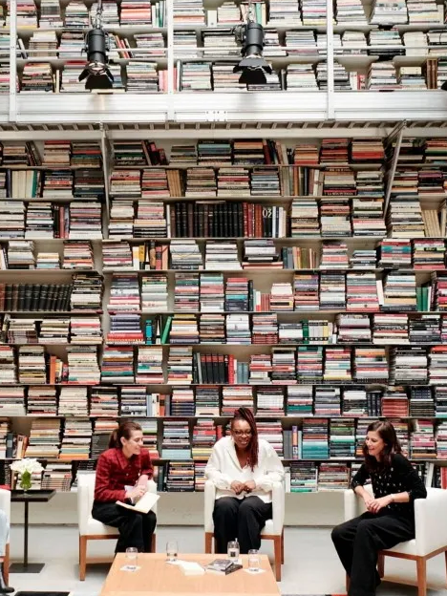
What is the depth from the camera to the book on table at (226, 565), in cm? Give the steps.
Opposite edges: (205, 566), (242, 566)
Actual span across the view ≈ 18.8 cm
Span in pixels = 242 − 205 = 37 px
Focal length ≈ 760 px
Distance from the camera = focal length × actual span ÷ span in pixels = 760 × 18.8 ÷ 37 = 386.2 cm
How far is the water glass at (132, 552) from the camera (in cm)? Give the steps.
Opposite edges: (132, 547), (129, 571)
Actual span across the view ≈ 12.8 cm
Span in pixels = √((132 − 129)² + (571 − 547)²) = 24 px
Distance from the camera = focal length × actual span ÷ span in pixels = 760 × 12.8 ÷ 24 = 405.3 cm
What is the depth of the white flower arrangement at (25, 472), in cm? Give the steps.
Opposite edges: (25, 457), (25, 492)
Actual span across the view ≈ 22.6 cm
Span in pixels = 492 − 457 = 35 px
Distance from the camera = focal length × actual span ÷ span in pixels = 760 × 22.6 ÷ 35 = 490.7 cm
